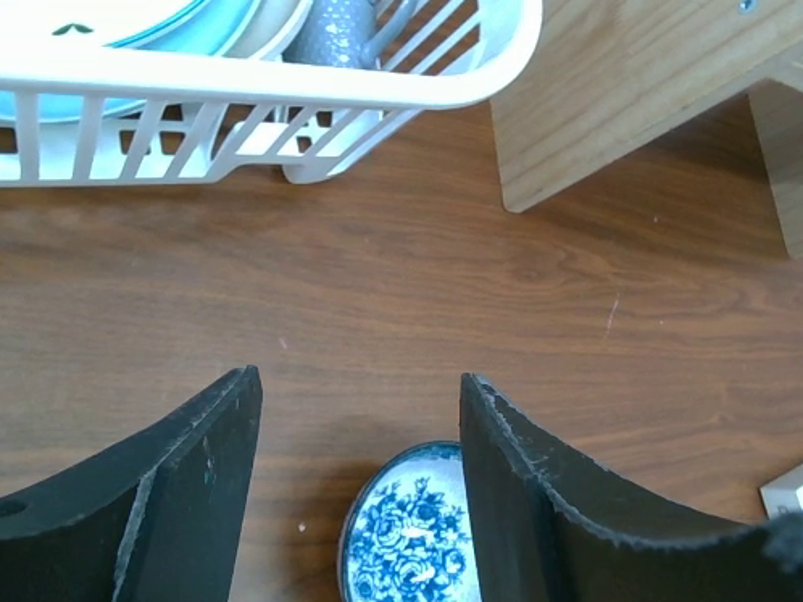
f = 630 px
To get to the white slotted basket at (205, 92), which way along the depth axis does the blue patterned bowl at (408, 581) move, closer to the camera or farther from it?
=> closer
Gripper to the right of the blue patterned bowl at (408, 581)? Yes or no?
=> no
For moving the white slotted basket at (205, 92) to the blue patterned bowl at (408, 581), state the direction in the image: up or down.
=> down
